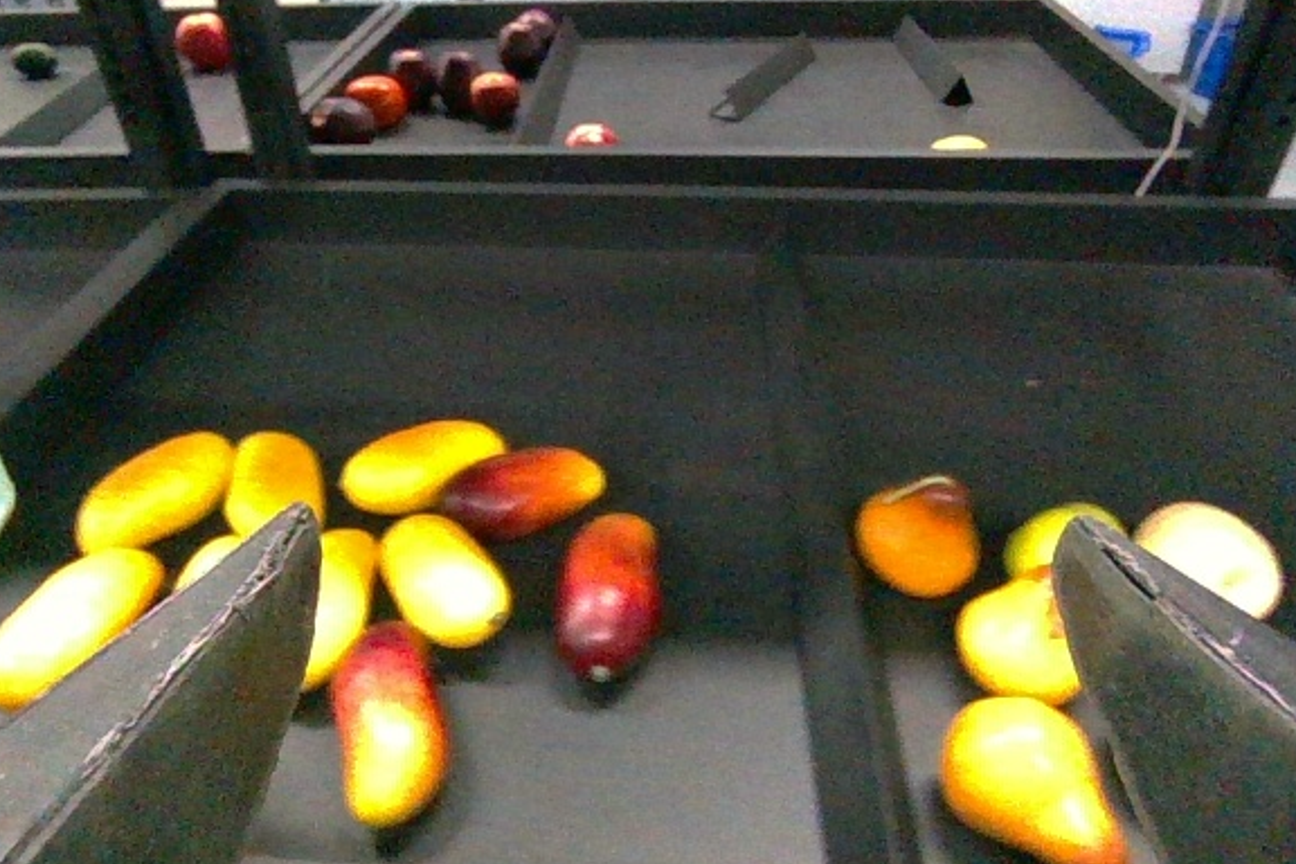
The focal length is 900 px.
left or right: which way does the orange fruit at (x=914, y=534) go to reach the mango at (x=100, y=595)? Left
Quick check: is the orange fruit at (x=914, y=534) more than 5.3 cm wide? Yes
